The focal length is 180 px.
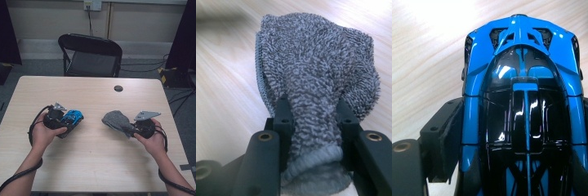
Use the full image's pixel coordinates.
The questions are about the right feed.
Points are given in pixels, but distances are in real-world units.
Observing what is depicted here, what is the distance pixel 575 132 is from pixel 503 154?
0.108 feet

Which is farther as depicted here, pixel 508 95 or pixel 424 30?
pixel 424 30

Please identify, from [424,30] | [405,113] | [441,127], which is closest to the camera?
[441,127]

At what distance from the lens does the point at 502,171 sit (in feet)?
0.244

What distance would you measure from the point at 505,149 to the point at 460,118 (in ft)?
0.080

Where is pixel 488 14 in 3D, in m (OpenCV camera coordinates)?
(-0.002, -0.100, 0.212)

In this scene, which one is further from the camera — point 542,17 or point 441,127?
point 542,17

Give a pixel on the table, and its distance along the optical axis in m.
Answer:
[393,61], 0.186 m

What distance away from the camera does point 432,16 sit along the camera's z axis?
210 mm

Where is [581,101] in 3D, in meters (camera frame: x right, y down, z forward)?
(0.043, 0.002, 0.079)

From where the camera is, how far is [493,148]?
0.251ft

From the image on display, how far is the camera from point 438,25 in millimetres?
205

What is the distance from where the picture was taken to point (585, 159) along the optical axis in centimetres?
7.1

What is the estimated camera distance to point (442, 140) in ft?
0.213

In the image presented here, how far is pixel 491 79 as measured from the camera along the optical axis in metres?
0.087

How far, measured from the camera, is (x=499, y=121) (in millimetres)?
79

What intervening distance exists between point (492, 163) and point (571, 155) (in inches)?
1.31

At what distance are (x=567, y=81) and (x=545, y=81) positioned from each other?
1.1cm
